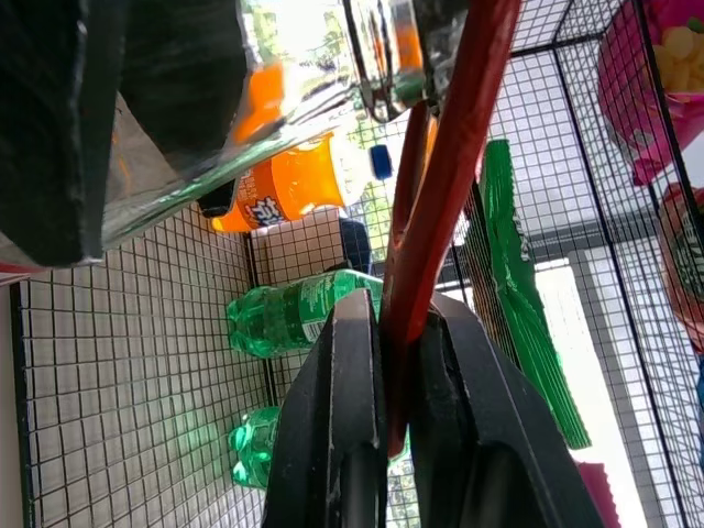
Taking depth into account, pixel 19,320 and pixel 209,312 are 0.160 m apart.
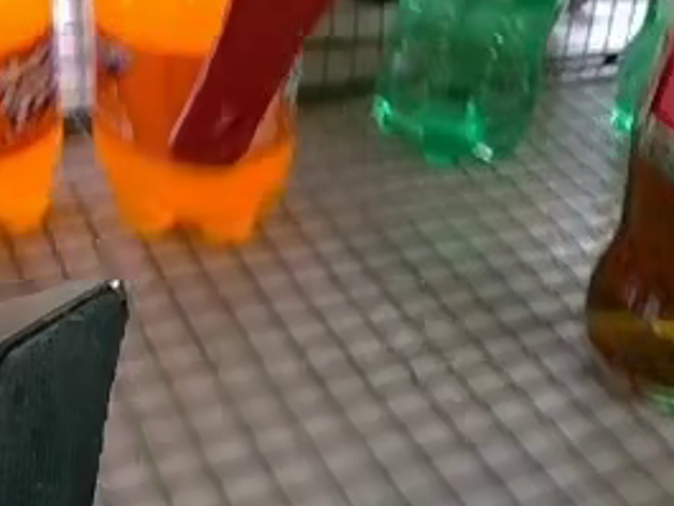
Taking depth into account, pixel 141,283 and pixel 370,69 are 0.160 m apart.
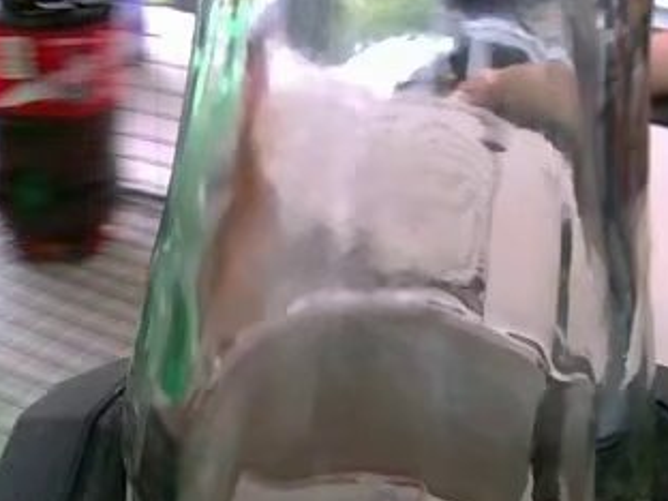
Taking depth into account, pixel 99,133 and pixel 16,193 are 0.041 m apart.
